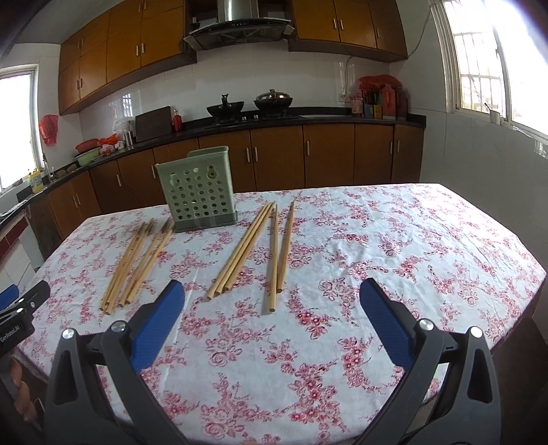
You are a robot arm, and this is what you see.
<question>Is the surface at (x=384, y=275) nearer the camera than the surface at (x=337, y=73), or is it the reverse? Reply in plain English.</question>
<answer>The surface at (x=384, y=275) is nearer.</answer>
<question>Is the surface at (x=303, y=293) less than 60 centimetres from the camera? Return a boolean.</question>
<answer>true</answer>
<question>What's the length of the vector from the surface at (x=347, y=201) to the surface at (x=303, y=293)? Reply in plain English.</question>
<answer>It's about 28.0 centimetres.</answer>
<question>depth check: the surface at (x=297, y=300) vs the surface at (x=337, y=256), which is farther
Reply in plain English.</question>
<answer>The surface at (x=337, y=256) is more distant.</answer>
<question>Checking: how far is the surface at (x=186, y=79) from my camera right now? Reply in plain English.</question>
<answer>It's about 151.7 centimetres away.</answer>
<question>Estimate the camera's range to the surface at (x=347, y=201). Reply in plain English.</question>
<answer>44.8 centimetres, roughly.</answer>
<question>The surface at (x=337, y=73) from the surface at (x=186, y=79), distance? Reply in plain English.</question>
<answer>I get 143.8 centimetres.</answer>
